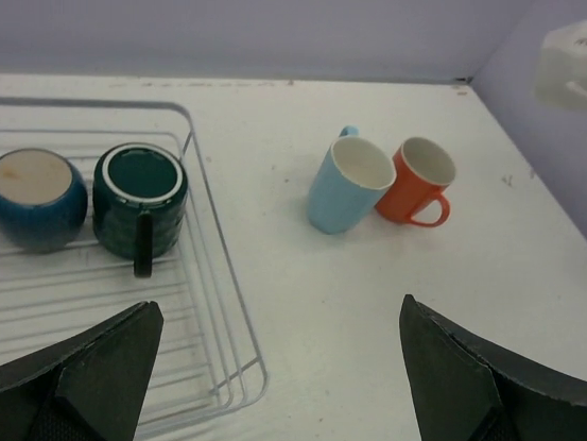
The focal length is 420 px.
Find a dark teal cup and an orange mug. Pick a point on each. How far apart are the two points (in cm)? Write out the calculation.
Dark teal cup: pixel (139, 177), depth ≈ 36.8 cm
Orange mug: pixel (417, 187), depth ≈ 52.3 cm
Gap across the image ≈ 29.3 cm
Depth gap = 52.3 - 36.8 = 15.5 cm
Straight-line distance = √(gap across the image² + depth gap²) = √(29.3² + 15.5²) = 33.1 cm
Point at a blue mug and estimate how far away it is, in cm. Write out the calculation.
Pixel: (31, 193)
Edges: (6, 236), (41, 150)
Span in pixels = √((41 - 6)² + (236 - 150)²) = 93 px
True span ≈ 8.3 cm
Depth = focal length × true span / span in pixels = 420 × 8.3 / 93 = 37.5 cm
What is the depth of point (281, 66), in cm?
69.9
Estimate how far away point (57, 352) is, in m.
0.10
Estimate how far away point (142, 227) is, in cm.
35.7
